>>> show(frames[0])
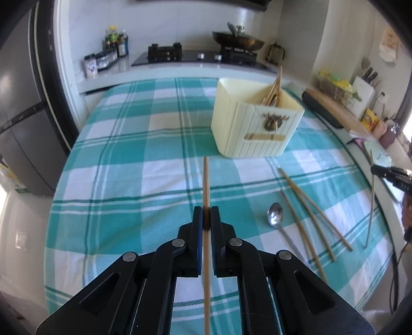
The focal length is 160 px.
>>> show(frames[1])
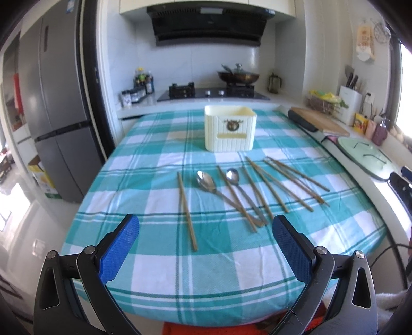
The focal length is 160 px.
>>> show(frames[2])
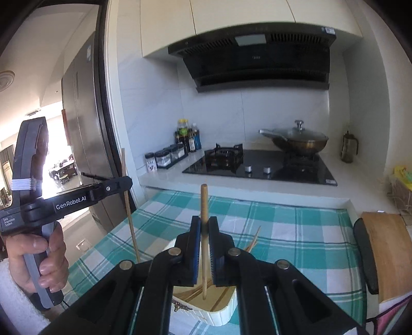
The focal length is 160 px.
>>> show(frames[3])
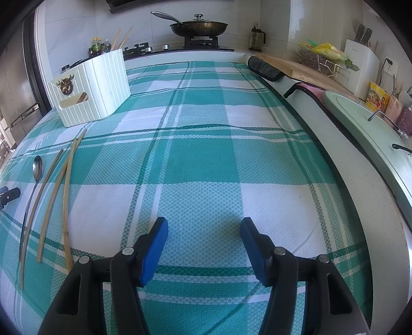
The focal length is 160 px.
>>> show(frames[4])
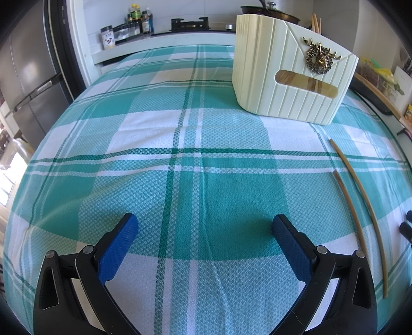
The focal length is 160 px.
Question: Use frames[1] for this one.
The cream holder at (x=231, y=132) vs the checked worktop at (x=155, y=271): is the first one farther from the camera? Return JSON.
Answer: {"result": true}

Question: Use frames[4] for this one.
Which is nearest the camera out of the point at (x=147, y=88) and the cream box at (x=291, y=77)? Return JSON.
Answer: {"result": "cream box at (x=291, y=77)"}

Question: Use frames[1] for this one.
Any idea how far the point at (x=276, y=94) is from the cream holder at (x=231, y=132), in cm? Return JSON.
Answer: {"result_cm": 102.3}

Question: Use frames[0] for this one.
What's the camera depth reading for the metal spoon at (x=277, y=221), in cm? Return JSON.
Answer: {"result_cm": 23.0}

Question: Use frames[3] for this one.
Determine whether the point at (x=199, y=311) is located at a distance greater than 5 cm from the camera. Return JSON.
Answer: {"result": true}

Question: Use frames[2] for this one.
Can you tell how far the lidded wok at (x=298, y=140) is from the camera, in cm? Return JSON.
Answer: {"result_cm": 57.2}

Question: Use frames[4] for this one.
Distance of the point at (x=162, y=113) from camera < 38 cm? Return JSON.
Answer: {"result": true}

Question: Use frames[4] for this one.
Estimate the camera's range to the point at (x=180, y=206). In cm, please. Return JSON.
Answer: {"result_cm": 11.7}

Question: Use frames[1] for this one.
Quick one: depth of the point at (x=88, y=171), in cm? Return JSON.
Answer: {"result_cm": 100.4}

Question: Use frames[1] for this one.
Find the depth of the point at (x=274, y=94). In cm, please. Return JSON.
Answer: {"result_cm": 116.3}

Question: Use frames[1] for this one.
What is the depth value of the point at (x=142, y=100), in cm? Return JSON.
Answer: {"result_cm": 100.1}

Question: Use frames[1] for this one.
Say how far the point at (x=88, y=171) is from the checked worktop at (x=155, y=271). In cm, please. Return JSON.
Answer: {"result_cm": 114.6}

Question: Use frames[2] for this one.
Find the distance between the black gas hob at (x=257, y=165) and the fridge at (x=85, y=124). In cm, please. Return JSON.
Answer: {"result_cm": 116.3}

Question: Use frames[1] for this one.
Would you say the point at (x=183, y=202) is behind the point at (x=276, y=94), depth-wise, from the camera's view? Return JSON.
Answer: {"result": false}

